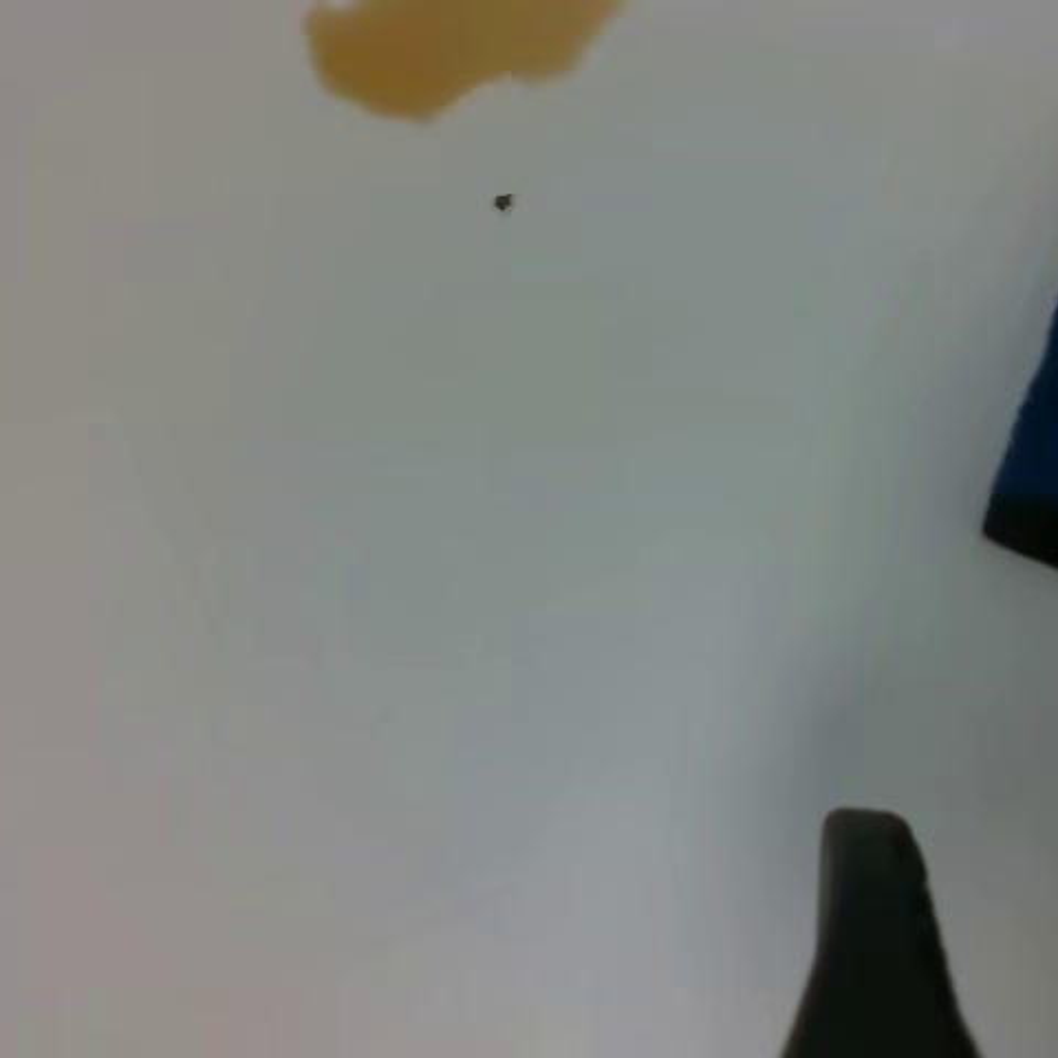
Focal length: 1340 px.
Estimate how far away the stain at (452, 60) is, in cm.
31.4
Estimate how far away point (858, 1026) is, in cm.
9.0
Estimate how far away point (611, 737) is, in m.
0.288
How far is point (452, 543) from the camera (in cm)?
29.7
